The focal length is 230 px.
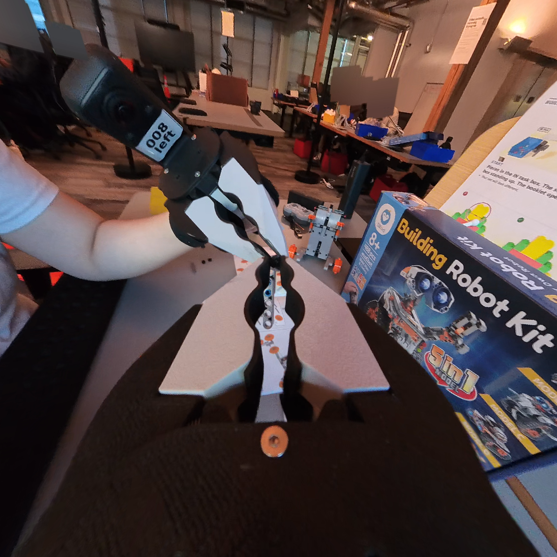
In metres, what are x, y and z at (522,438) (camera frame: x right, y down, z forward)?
(0.203, 0.133, 0.194)

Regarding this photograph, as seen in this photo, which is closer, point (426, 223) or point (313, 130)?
point (426, 223)

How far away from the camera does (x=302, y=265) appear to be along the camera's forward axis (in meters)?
0.570

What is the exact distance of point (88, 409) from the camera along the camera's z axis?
11.00 inches

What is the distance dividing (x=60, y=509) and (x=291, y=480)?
0.044 meters

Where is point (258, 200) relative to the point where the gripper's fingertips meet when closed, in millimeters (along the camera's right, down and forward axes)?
(-14, -46, 23)

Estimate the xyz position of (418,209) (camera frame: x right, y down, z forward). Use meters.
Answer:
(0.190, -0.094, 0.318)

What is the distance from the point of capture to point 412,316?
0.305m

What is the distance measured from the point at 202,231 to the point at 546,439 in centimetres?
31.4

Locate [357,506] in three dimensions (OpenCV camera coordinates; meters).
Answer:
(0.014, 0.041, 0.041)

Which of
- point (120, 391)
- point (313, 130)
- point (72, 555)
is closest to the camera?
point (72, 555)

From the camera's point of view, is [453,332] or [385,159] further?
[385,159]

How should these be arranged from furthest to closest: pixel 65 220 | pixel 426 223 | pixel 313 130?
pixel 313 130 → pixel 65 220 → pixel 426 223

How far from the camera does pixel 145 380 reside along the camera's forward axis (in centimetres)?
6.7

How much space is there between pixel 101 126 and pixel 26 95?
3.651 meters

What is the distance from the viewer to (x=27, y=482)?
21.8cm

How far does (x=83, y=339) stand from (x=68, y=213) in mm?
196

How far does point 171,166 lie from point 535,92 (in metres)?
8.269

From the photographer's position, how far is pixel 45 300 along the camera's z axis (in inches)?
14.36

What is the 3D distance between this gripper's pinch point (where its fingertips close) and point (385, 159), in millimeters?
2622

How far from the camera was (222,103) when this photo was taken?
2.499 metres

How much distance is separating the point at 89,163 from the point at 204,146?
3.551 metres

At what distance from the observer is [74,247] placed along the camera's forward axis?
1.219 ft

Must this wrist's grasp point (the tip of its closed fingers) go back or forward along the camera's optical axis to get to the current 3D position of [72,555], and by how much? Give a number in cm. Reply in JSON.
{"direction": "back", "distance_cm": 11.6}

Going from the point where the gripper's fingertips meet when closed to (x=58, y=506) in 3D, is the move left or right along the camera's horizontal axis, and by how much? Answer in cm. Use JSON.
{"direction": "left", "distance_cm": 4.0}

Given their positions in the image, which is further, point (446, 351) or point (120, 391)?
point (446, 351)

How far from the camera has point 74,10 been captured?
4573 millimetres
